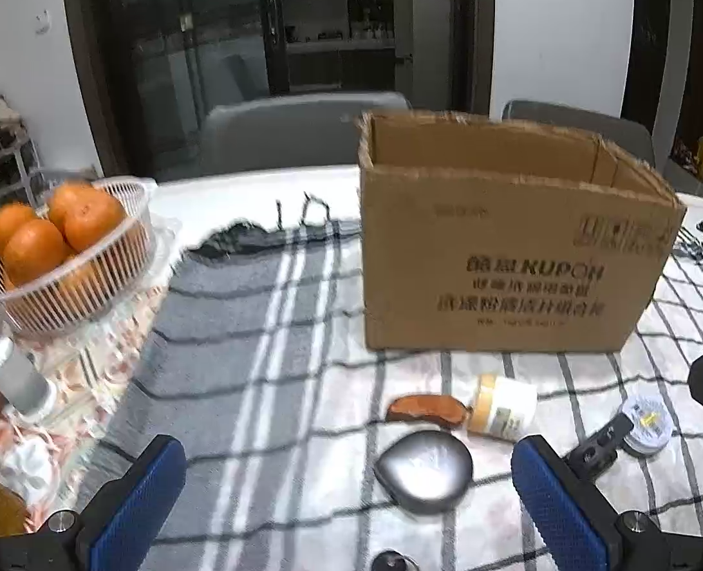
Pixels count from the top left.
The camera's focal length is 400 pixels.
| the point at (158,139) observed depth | 1467 mm. |
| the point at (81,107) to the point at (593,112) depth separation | 593 mm. |
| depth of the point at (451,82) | 1449 mm. |
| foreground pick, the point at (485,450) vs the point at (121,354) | The point at (485,450). |
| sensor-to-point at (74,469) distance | 224 mm. |
